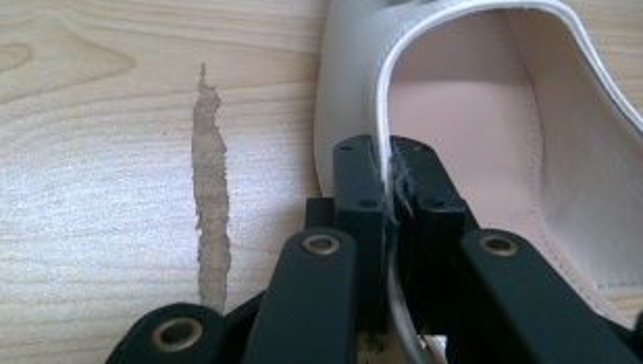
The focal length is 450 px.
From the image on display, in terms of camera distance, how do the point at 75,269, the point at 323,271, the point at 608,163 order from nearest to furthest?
the point at 323,271 < the point at 75,269 < the point at 608,163

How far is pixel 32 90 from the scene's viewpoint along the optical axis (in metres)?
0.120

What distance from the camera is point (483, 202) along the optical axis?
0.147 m

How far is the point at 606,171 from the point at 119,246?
0.142 m

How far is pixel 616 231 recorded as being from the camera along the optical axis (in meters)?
0.137

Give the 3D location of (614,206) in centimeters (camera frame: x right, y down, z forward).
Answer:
(9.1, 0.8, 13.6)

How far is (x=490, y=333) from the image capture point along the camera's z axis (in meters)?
0.064

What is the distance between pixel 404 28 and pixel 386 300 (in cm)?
6.5

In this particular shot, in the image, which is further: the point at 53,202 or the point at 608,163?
the point at 608,163

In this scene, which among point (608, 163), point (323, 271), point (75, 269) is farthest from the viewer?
point (608, 163)

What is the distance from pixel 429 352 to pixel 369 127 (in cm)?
4.9

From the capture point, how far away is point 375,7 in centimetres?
11.6

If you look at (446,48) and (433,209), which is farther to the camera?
(446,48)

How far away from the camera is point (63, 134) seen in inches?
4.70

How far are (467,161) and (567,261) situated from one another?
0.149ft

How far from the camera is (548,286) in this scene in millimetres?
64

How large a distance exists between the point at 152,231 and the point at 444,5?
95 mm

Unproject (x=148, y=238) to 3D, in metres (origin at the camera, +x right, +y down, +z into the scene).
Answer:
(-0.045, 0.014, 0.119)

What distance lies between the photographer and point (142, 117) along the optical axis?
126 millimetres

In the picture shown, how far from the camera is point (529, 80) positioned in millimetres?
157

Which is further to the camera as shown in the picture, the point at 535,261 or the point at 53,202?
the point at 53,202

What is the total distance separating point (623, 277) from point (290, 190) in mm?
106

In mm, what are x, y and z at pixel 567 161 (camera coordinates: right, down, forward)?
(82, -7, 148)
